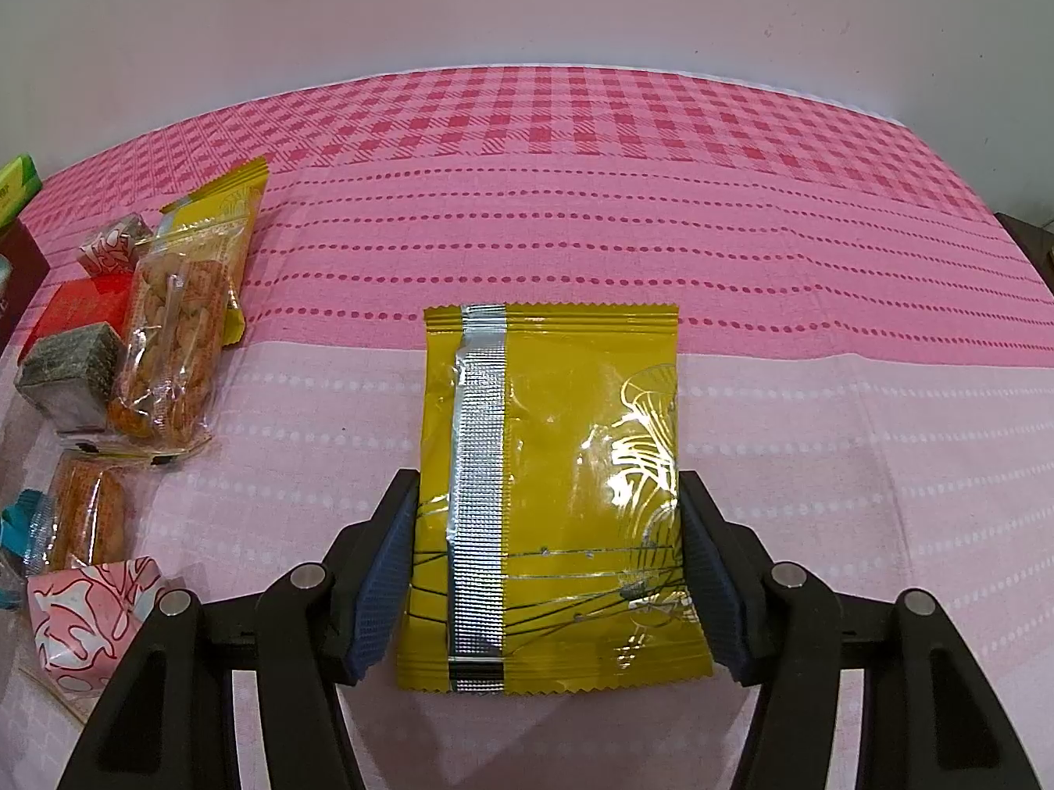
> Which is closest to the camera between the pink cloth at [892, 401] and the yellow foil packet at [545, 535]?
the yellow foil packet
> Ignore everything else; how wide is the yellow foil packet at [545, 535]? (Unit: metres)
0.057 metres
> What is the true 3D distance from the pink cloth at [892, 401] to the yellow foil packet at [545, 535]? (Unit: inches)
5.3 inches
